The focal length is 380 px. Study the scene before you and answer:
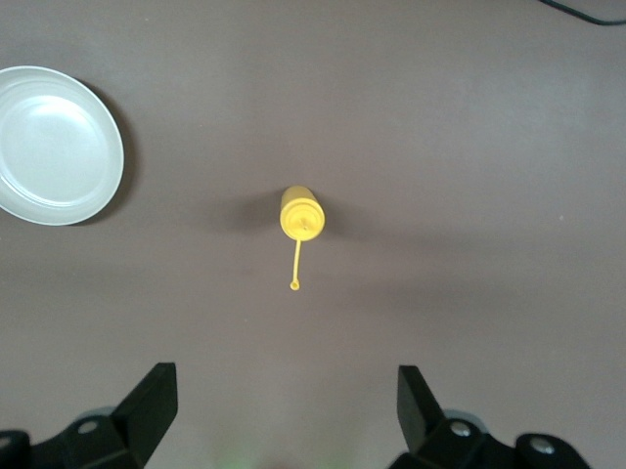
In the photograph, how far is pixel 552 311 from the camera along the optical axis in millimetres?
624

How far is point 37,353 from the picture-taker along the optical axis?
0.575m

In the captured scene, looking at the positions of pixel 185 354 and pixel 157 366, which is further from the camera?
pixel 185 354

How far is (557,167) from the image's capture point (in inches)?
22.17

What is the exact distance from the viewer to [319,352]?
0.611 m

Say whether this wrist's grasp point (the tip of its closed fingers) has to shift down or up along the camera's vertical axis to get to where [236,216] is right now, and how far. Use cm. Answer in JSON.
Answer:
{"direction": "up", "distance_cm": 8.9}

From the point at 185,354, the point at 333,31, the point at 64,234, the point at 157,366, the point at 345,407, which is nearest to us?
the point at 157,366

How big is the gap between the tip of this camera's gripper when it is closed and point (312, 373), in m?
0.486

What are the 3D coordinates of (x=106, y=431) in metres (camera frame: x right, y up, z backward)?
(-0.059, -0.055, -0.106)

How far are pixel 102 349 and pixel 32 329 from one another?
0.339 feet

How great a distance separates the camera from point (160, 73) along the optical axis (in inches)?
19.37

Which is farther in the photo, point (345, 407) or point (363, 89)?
point (345, 407)

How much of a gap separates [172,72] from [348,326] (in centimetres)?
44.6

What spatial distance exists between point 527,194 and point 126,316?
2.086 feet

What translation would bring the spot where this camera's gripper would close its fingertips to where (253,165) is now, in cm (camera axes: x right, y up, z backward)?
(-7.6, 15.9, -36.6)

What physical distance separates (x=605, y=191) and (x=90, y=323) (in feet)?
2.677

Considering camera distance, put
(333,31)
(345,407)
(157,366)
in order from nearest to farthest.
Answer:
(157,366), (333,31), (345,407)

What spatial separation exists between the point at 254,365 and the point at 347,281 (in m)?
0.204

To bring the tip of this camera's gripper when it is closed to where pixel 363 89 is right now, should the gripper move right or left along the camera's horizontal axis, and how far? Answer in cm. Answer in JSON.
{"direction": "right", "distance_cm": 7.6}

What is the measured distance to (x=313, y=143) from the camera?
20.79 inches

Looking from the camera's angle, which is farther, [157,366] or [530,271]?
[530,271]

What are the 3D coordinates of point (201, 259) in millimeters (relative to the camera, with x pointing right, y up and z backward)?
(-169, -34, -559)

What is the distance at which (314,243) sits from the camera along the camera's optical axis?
564 mm

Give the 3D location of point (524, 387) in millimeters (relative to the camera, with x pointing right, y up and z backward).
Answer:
(366, -265, -657)

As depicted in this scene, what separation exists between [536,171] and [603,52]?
0.181 m

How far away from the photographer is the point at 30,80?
0.468 metres

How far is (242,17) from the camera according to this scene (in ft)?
1.583
